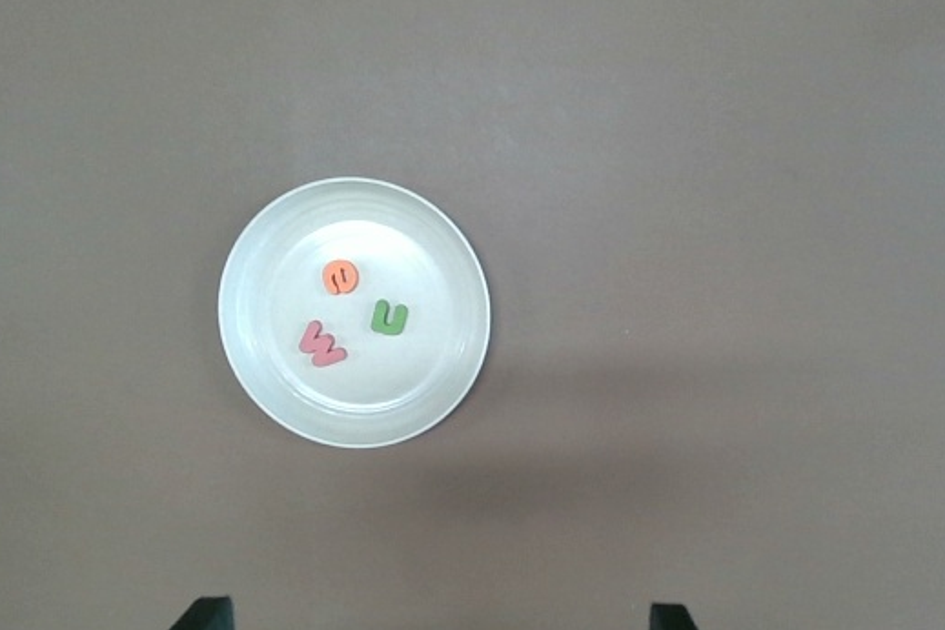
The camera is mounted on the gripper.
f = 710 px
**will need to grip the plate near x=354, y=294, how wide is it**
19.7 cm

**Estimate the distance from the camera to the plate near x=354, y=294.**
52.9 cm

